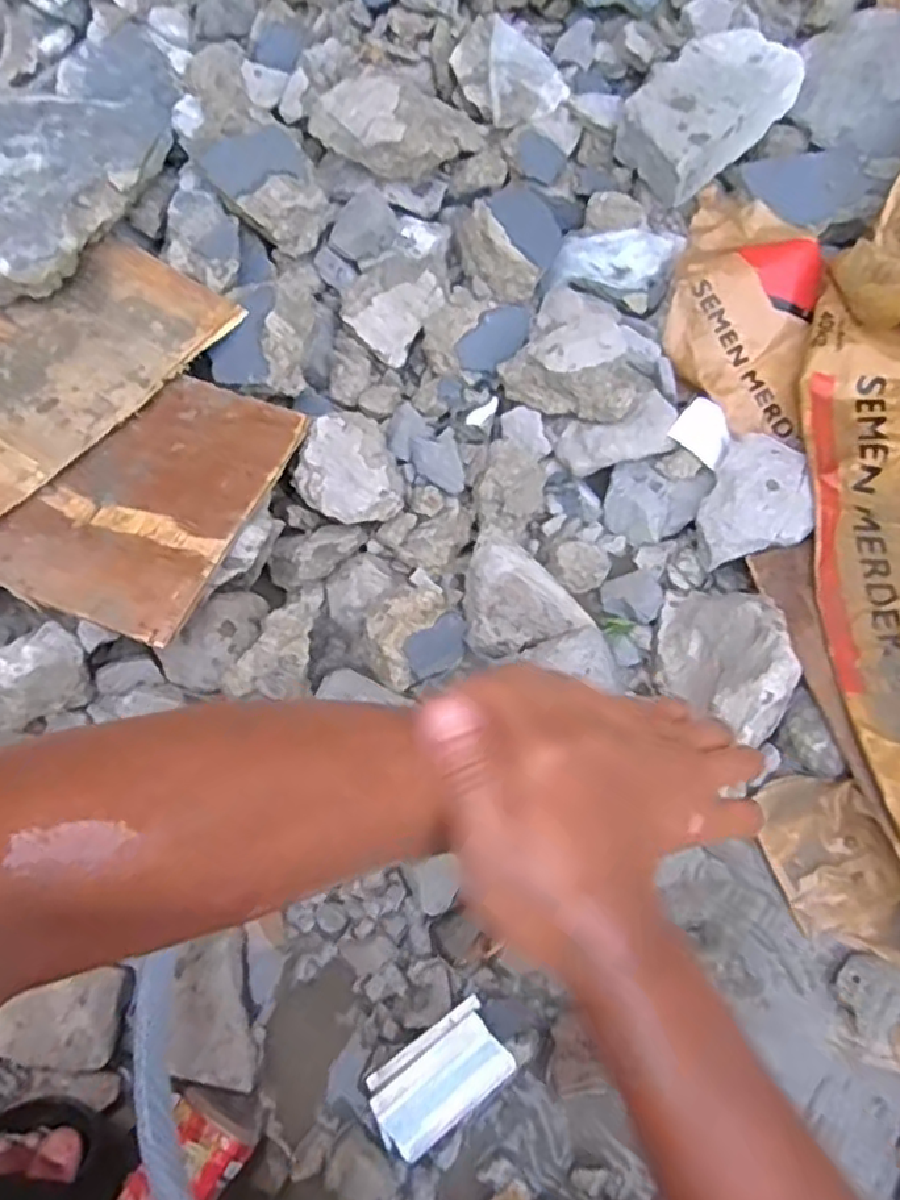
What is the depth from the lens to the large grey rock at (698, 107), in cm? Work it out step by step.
Edge pixels: (653, 195), (797, 51)
True span across the line of sight ≈ 19.5 cm
Span in the image = √((797 − 653)² + (195 − 51)²) = 204 px
Focal length ≈ 800 px
Depth = focal length × true span ÷ span in the image = 800 × 19.5 ÷ 204 = 76.5 cm
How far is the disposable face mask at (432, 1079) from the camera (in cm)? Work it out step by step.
Edge pixels: (381, 1139), (501, 1043)
True span across the line of sight ≈ 9.9 cm
Span in the image = √((501 − 381)² + (1139 − 1043)²) = 154 px
Depth = focal length × true span ÷ span in the image = 800 × 9.9 ÷ 154 = 51.4 cm
